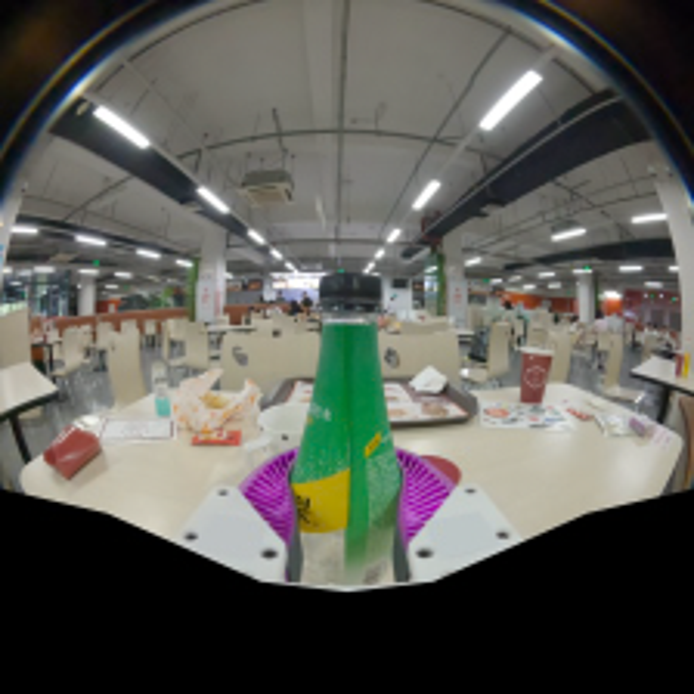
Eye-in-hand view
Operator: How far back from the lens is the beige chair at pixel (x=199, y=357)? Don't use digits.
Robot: Two hundred twenty-three centimetres.
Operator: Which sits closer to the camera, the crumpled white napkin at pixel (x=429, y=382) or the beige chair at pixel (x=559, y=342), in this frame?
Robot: The crumpled white napkin.
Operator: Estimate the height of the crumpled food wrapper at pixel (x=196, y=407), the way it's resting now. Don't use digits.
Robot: Seven centimetres.
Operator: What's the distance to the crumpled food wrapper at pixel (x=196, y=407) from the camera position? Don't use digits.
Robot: Thirty-eight centimetres.
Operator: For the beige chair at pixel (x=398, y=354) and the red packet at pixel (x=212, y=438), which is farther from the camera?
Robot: The beige chair.
